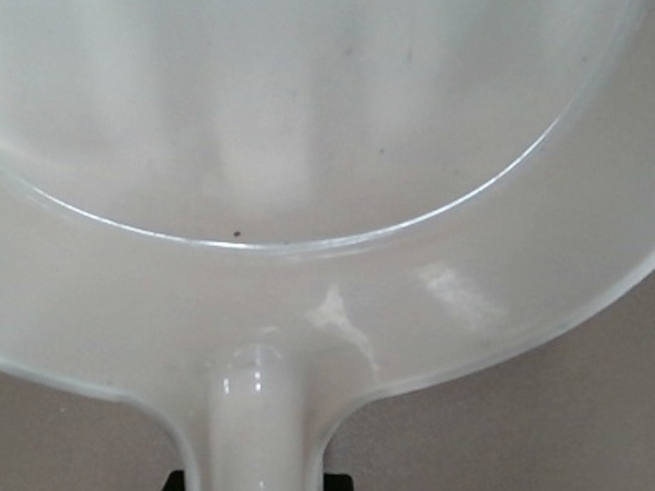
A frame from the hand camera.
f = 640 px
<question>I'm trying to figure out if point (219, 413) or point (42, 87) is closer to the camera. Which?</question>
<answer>point (219, 413)</answer>
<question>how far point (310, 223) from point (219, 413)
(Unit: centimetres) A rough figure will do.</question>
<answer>6</answer>
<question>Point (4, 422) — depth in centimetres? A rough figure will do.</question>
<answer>20</answer>
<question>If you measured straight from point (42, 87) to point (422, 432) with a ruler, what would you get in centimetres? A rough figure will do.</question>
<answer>16</answer>
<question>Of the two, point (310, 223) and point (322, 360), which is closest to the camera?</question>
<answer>point (322, 360)</answer>
